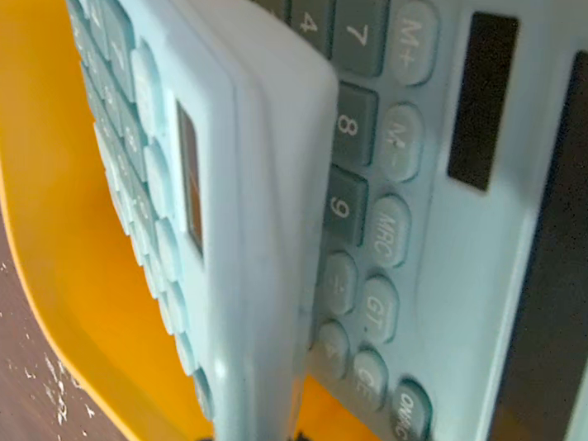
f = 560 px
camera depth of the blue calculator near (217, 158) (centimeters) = 7.3
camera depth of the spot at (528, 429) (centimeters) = 11.4
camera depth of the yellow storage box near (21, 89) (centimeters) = 18.5
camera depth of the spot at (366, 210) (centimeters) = 14.1
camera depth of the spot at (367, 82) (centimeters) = 13.1
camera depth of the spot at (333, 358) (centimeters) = 16.4
